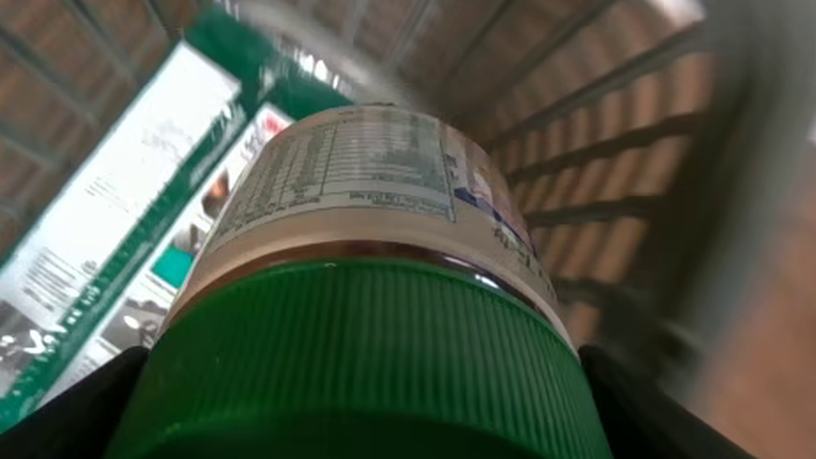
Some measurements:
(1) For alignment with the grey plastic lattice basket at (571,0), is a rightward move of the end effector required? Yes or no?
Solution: Yes.
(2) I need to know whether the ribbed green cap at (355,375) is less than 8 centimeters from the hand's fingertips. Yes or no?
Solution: Yes.
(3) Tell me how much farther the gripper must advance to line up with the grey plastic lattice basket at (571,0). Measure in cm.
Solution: 19.3 centimeters.
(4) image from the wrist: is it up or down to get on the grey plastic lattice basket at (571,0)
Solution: Up.
